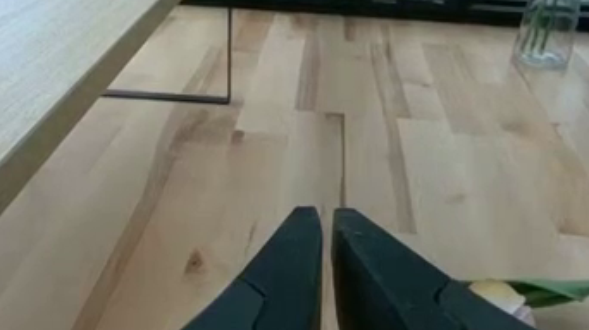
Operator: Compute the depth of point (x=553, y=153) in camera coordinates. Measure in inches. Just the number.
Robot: 17.0
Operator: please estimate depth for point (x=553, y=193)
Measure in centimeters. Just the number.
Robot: 38.5
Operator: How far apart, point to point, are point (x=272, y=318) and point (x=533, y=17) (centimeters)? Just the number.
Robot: 59.7
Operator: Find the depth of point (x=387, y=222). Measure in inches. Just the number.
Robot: 13.6
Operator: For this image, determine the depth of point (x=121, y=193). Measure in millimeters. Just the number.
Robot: 354
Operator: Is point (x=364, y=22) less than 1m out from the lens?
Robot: Yes.
